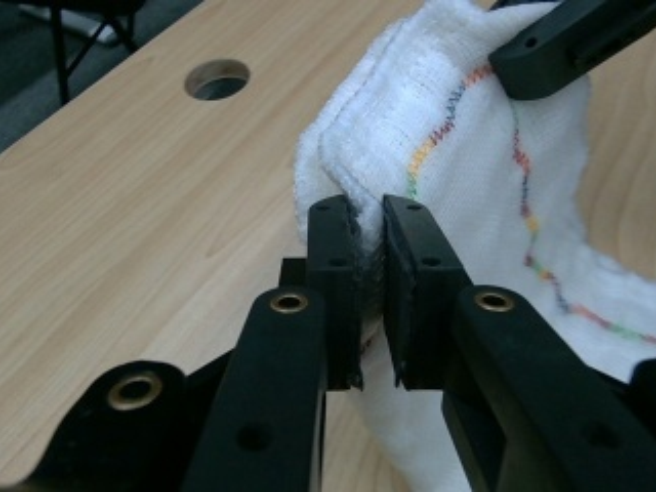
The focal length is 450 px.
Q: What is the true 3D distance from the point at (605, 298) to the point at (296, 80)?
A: 24.2 cm
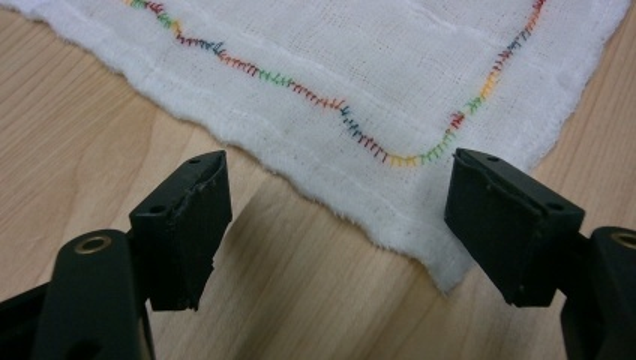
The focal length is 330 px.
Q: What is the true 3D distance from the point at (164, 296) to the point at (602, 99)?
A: 15.7 cm
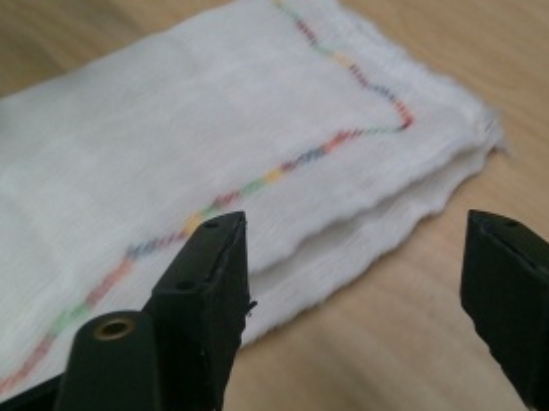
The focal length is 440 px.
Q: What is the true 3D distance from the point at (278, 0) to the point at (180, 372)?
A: 21.9 cm
